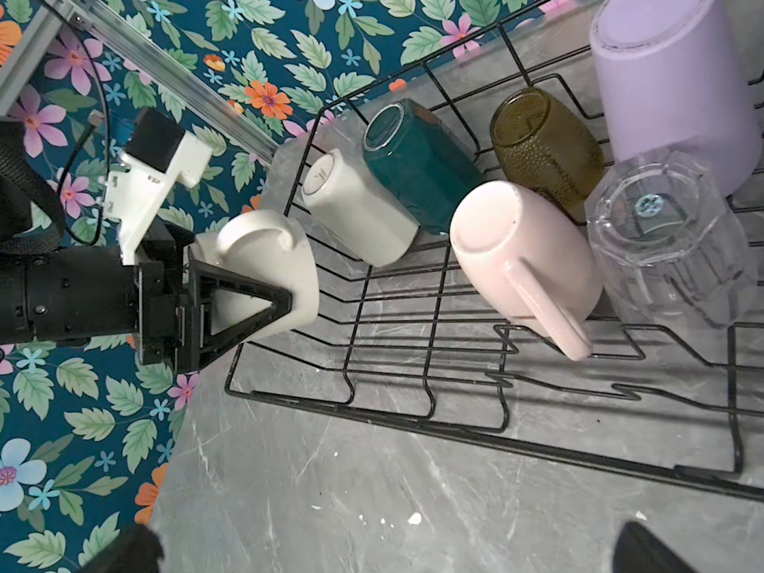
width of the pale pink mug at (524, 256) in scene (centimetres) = 7
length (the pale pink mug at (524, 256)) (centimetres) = 11
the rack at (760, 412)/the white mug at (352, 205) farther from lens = white mug
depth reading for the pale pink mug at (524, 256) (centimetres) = 28
